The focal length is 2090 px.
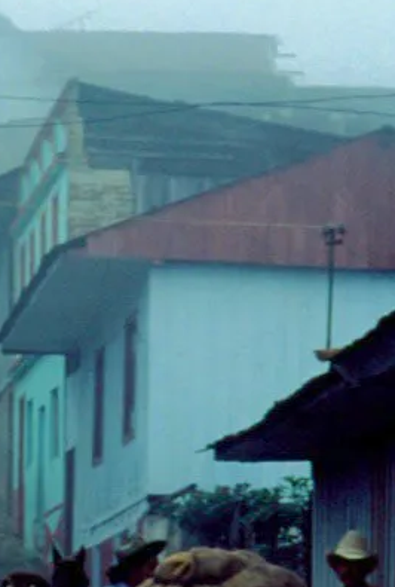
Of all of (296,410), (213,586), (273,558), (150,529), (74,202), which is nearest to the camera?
(213,586)

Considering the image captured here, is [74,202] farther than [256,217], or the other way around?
[74,202]

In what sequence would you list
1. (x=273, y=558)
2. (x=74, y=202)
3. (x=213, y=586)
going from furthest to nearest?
(x=74, y=202) → (x=273, y=558) → (x=213, y=586)

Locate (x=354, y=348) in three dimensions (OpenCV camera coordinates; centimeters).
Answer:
(106, 37, 1410)

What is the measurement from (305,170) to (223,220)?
5.39 feet

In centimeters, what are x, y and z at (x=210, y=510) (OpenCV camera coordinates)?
(15, 253, 2425)

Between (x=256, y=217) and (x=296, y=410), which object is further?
(x=256, y=217)

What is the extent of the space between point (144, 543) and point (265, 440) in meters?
6.74

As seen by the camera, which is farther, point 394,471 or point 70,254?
point 70,254

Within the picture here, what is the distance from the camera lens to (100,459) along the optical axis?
110 ft

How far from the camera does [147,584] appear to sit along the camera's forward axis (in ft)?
33.8

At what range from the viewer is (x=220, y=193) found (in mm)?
29671

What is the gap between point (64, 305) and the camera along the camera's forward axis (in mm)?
32858

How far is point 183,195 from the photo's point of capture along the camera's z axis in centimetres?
3651

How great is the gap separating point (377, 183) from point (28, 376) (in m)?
14.0

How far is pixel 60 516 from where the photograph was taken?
37.6 m

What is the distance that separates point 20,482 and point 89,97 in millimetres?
9409

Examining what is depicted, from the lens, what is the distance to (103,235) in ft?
94.9

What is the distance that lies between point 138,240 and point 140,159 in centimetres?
755

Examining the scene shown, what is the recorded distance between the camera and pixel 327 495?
63.2ft

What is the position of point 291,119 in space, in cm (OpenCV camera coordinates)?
(255, -470, 5686)

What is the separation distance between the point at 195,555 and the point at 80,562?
317 centimetres

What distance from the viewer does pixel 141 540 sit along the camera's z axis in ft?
38.4
